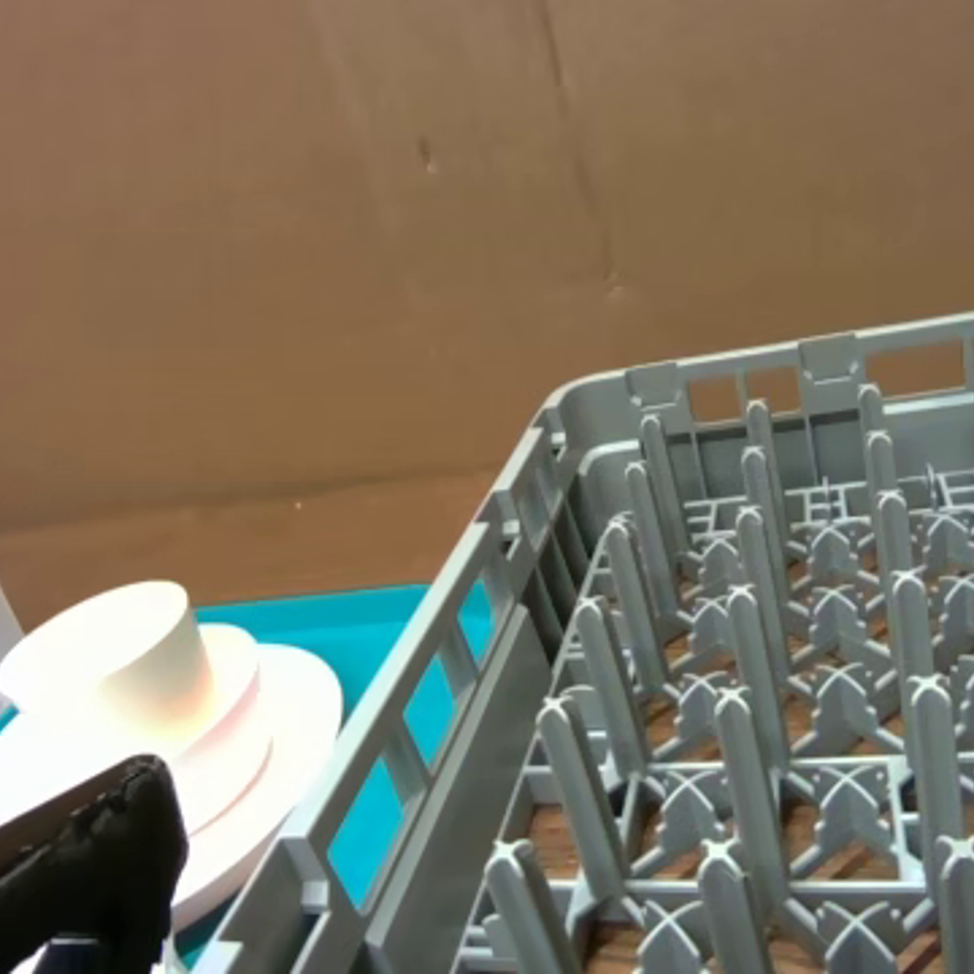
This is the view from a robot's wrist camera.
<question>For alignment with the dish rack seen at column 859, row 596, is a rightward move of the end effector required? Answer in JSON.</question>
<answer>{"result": true}</answer>
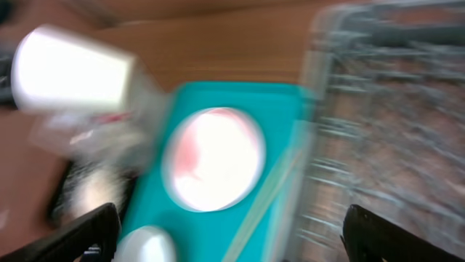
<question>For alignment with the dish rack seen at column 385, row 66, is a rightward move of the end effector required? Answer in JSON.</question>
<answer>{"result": true}</answer>
